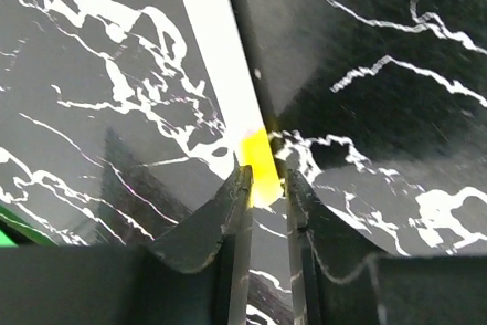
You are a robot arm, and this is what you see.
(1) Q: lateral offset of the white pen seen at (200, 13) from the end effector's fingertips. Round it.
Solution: For the fingers to line up with the white pen seen at (200, 13), the hand should shift 2 centimetres to the left.
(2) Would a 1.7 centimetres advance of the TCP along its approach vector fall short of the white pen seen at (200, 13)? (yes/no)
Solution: yes
